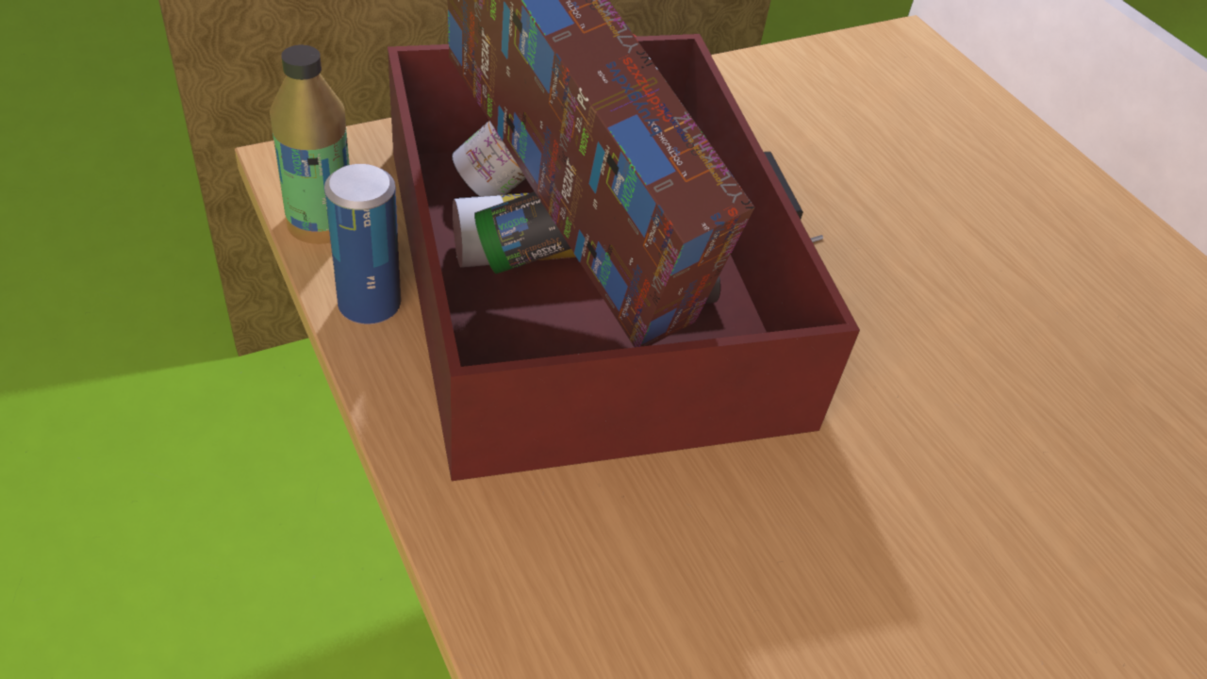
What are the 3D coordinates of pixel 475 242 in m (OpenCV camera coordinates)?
(-0.109, -0.083, 0.913)

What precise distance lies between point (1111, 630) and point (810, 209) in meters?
0.48

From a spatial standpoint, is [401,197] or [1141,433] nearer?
[1141,433]

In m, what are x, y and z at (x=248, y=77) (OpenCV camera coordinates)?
(-0.446, -0.329, 1.340)

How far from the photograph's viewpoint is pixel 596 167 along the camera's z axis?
2.312 feet

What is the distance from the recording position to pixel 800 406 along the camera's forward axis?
83.6 centimetres

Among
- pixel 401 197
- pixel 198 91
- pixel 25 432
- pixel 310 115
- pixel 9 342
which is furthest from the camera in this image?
pixel 9 342

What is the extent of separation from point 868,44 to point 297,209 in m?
0.73

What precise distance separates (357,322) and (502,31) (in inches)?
11.16

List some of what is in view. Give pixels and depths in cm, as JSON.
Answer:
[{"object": "box", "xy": [604, 153], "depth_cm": 68.0}]

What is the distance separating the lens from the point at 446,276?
941 mm

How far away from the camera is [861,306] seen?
0.97 metres

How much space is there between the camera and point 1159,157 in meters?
1.10

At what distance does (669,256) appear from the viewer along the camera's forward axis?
664 mm

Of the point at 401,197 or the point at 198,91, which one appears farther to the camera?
the point at 198,91

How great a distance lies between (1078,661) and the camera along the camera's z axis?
29.50 inches

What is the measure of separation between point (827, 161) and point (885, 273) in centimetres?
16.9

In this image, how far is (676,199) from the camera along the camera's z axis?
2.122 ft
